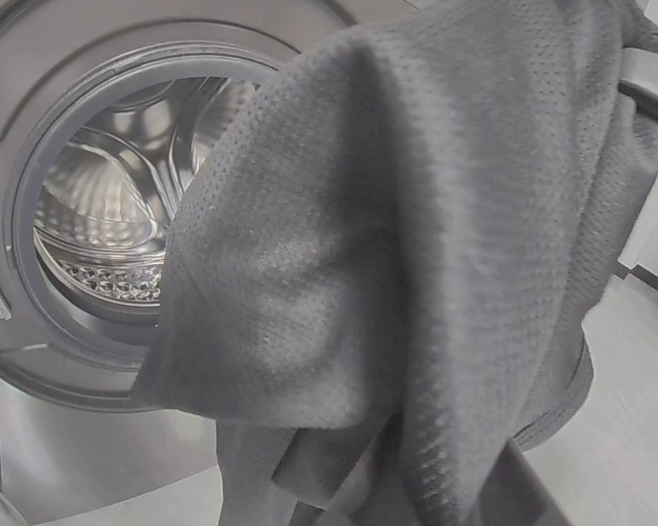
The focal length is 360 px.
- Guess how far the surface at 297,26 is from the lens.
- 25.4 centimeters.
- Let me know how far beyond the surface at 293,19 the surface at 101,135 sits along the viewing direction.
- 22.4 centimeters.
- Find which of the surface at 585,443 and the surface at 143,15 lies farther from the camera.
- The surface at 585,443.
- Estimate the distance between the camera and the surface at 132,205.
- 56.8 centimeters.
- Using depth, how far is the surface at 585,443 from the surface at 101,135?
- 122.1 centimeters.
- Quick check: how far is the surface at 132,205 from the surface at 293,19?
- 43.9 centimeters.
